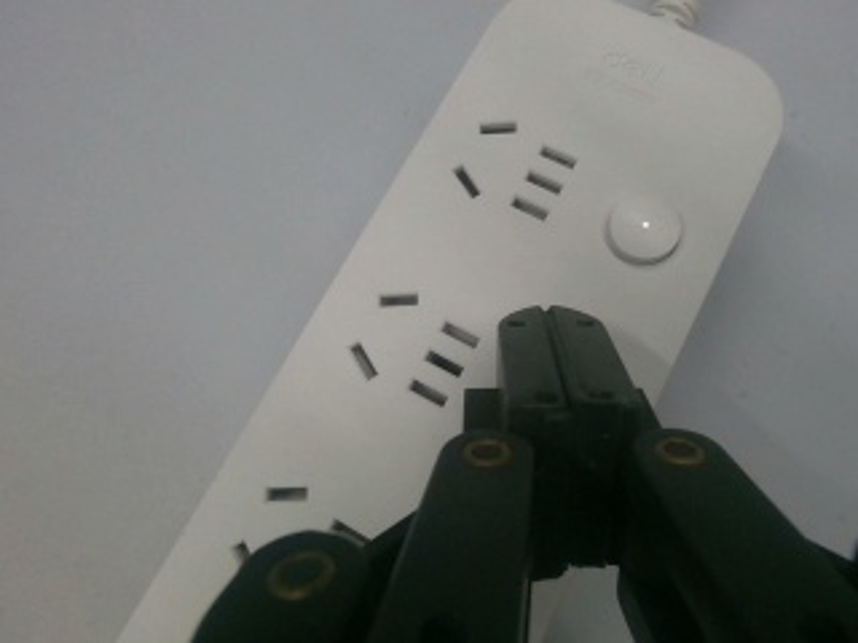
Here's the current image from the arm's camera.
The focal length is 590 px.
1. Which lateral direction should the white power strip be displaced in so that it is horizontally centred in the frame, the camera remaining stationary?
Left
2. The camera is staying still. Which way should the round white button move so it's centred from side to side in the photo?
Left
